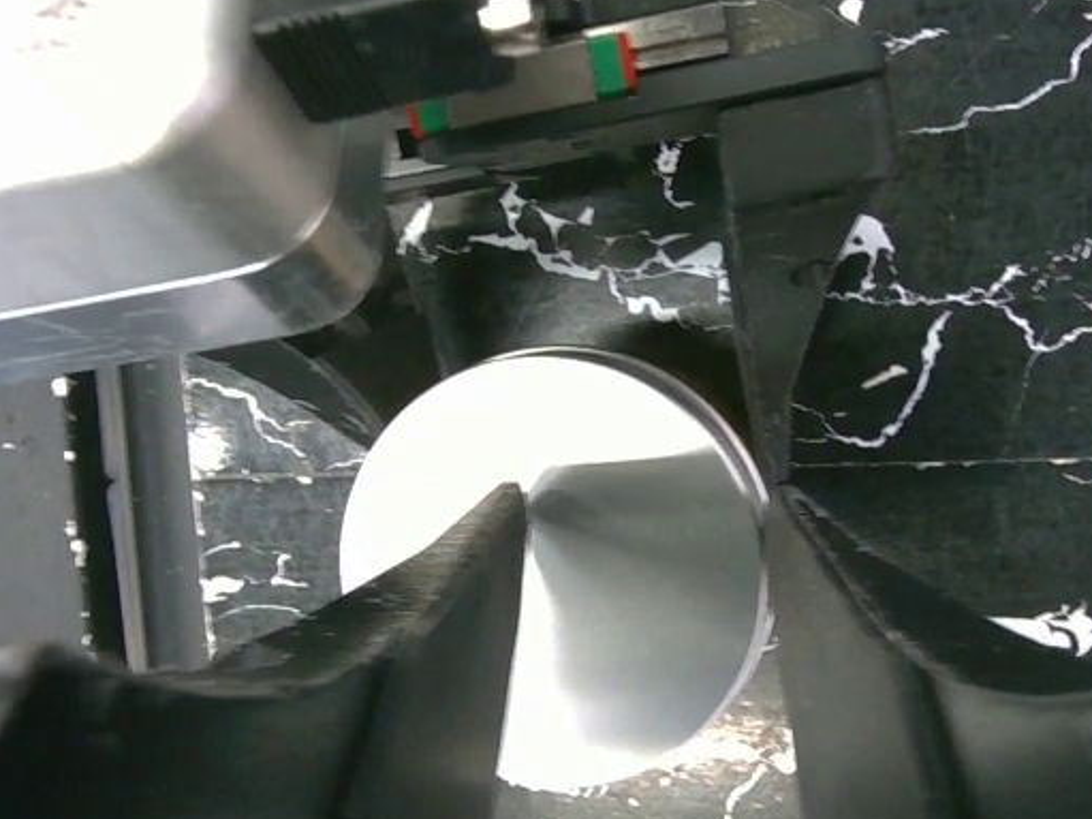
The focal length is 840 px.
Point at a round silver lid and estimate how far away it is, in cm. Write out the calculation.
Location: (642, 631)
Opposite edges: (435, 387), (712, 717)
Apparent size = √((712 - 435)² + (717 - 387)²) = 431 px
Actual size ≈ 8.0 cm
Distance from the camera = focal length · actual size / apparent size = 840 · 8.0 / 431 = 15.6 cm
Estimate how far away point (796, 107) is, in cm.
10.2
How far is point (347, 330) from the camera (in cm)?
16.8
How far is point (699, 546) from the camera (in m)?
0.151
